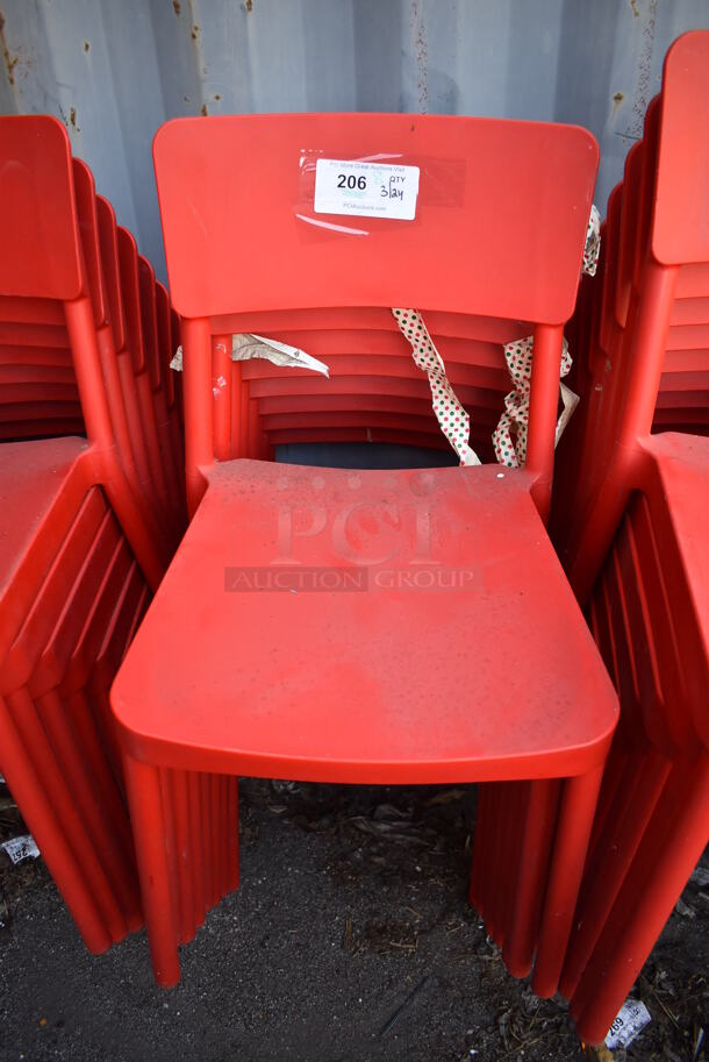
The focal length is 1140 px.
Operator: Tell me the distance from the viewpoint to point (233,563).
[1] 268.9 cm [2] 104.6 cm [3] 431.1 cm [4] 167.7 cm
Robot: [2]
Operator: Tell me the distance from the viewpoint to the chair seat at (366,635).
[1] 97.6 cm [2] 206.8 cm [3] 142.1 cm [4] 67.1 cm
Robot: [1]
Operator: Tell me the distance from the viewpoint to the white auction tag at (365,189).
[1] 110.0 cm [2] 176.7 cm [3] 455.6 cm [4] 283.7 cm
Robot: [1]
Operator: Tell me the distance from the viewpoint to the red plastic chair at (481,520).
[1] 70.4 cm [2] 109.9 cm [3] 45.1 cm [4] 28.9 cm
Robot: [2]
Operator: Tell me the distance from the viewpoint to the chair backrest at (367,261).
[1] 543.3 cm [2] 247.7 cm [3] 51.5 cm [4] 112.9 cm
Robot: [4]
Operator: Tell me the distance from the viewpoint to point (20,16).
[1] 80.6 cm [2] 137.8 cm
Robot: [2]
